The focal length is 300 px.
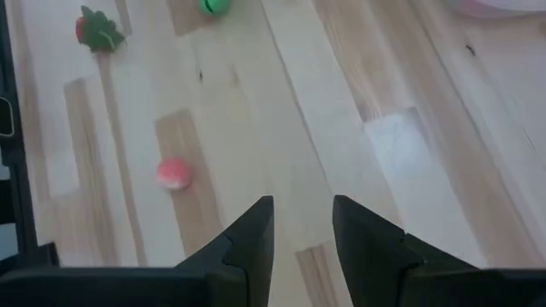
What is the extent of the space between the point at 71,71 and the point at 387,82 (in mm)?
313

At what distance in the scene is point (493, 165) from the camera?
22.1cm

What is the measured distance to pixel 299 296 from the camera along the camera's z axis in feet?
0.748

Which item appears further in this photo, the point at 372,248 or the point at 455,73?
the point at 455,73

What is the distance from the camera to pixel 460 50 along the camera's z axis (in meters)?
0.241

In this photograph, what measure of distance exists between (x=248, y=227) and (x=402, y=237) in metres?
0.039

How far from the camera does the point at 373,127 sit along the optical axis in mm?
242

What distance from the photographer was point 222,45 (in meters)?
0.281

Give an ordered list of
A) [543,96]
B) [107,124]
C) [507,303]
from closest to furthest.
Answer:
1. [507,303]
2. [543,96]
3. [107,124]

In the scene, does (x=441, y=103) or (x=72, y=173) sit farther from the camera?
(x=72, y=173)

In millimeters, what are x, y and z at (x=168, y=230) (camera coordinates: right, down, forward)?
(-91, 67, 257)

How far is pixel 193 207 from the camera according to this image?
257 mm

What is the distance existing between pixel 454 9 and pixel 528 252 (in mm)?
200

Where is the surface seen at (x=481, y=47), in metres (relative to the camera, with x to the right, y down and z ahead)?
(0.170, -0.087, 0.239)

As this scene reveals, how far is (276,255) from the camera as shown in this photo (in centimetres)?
23.7

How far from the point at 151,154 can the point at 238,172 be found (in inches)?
3.38

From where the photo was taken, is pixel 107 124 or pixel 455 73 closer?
pixel 455 73

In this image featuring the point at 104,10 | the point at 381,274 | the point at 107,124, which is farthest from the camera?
the point at 104,10

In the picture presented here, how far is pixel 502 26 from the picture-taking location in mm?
239

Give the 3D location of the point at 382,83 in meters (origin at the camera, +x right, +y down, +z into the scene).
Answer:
(0.092, -0.059, 0.248)

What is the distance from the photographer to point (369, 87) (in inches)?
9.80

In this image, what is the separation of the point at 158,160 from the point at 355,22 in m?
0.217

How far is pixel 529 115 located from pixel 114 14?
0.391 m
